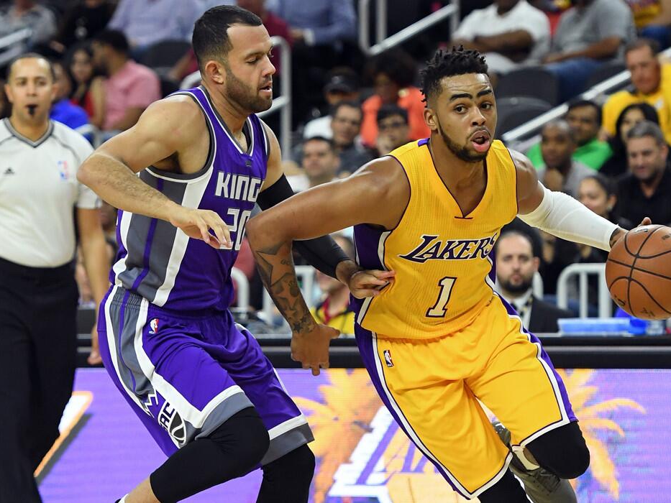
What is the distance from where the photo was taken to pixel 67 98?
828 inches

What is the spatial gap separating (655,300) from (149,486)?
1847 mm

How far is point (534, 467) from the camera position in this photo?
309 inches

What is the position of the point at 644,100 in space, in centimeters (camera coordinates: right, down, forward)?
(221, -108, 1671)

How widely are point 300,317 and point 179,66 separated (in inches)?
509

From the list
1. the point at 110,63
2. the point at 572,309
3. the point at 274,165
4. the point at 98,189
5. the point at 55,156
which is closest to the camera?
the point at 98,189

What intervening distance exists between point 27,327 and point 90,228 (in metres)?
0.64

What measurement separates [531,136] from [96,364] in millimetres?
7915

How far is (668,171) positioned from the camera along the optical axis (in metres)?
14.5

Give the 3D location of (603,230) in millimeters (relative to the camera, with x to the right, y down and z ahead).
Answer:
(959, -76, 8342)

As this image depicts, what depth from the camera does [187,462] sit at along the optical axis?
7.12 metres

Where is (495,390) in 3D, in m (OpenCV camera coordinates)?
(0.53, 0.46, 7.70)

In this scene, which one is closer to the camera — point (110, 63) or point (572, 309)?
point (572, 309)

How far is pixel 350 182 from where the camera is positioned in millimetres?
7539

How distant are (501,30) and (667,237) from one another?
40.9ft

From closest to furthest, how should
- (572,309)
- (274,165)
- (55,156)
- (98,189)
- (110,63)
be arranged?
(98,189) < (274,165) < (55,156) < (572,309) < (110,63)

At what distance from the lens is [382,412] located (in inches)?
391

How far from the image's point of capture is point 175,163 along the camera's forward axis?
7.61 metres

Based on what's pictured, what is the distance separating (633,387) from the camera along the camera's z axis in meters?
9.48

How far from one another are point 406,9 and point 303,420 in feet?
53.2

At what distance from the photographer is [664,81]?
17.0m

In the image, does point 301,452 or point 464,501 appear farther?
point 464,501

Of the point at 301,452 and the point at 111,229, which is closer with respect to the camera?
the point at 301,452
